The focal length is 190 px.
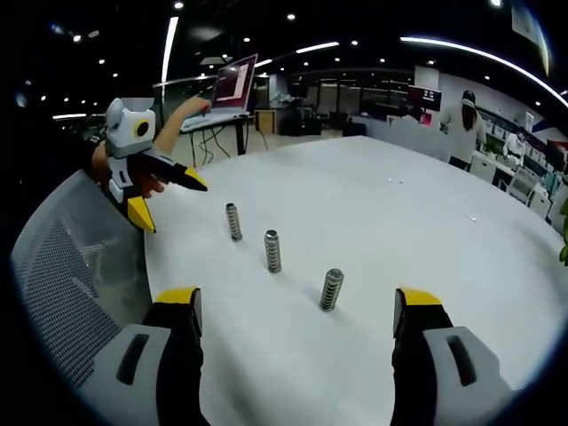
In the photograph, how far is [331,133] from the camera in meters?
4.719

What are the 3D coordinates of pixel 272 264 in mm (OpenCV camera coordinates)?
(-23, 66, 220)

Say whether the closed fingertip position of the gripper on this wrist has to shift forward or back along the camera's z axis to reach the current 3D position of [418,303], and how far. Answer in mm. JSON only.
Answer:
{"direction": "back", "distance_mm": 53}

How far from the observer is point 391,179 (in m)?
0.499

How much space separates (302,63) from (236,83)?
17.474ft

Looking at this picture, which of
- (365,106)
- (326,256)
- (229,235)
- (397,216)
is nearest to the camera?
(326,256)

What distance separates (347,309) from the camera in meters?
0.176

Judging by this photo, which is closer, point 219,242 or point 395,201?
point 219,242

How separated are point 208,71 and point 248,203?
19.375 feet

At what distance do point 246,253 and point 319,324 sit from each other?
0.140 meters

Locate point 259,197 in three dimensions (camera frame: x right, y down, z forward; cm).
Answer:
(-6.7, -2.7, 39.2)

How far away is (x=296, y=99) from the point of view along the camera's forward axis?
4.821 metres

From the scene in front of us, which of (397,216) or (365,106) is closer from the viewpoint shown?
(397,216)

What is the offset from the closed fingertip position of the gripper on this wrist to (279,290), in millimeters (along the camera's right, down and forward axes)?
(-18, 30, 75)

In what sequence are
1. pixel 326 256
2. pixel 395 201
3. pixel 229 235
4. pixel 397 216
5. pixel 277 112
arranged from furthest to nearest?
pixel 277 112
pixel 395 201
pixel 397 216
pixel 229 235
pixel 326 256

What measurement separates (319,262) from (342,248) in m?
0.045

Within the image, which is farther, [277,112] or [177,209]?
[277,112]

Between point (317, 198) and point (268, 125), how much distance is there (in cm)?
512.6

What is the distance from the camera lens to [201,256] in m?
0.244

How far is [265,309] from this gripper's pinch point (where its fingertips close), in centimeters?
7.6

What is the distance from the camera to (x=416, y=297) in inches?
3.08

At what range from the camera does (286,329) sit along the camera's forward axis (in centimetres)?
15.9

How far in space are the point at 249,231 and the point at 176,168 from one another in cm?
15.6

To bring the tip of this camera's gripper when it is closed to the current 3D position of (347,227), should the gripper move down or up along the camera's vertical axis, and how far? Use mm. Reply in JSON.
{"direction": "up", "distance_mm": 33}

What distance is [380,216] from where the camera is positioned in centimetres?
33.0

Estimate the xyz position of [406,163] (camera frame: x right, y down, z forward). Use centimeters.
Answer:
(48.6, -19.6, 66.7)

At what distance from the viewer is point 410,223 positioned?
31.0cm
